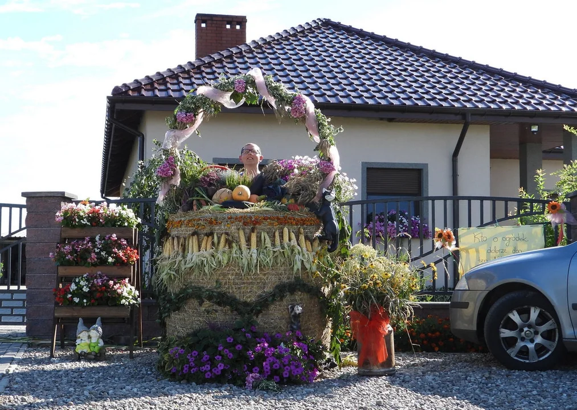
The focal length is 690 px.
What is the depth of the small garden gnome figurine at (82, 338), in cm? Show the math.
Endpoints: (79, 317), (79, 356)
True span: about 37.7 cm
Span in the image = 356 - 317 = 39 px
Distance from the camera = focal length * true span / span in the image = 690 * 37.7 / 39 = 667.0 cm
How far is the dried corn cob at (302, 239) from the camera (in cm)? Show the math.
Endpoints: (300, 227), (302, 248)
True span: about 18.9 cm
Span in the image = sqrt((302 - 300)^2 + (248 - 227)^2) = 21 px
Distance from the camera = focal length * true span / span in the image = 690 * 18.9 / 21 = 621.0 cm
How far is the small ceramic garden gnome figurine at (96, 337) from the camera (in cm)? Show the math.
Endpoints: (98, 317), (101, 357)
True span: about 38.8 cm
Span in the image = sqrt((101 - 98)^2 + (357 - 317)^2) = 40 px
Distance from the camera = focal length * true span / span in the image = 690 * 38.8 / 40 = 669.3 cm
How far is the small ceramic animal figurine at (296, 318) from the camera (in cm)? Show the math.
Endpoints: (294, 304), (295, 332)
True span: about 24.2 cm
Span in the image = sqrt((295 - 294)^2 + (332 - 304)^2) = 28 px
Distance from the camera = focal length * true span / span in the image = 690 * 24.2 / 28 = 596.4 cm
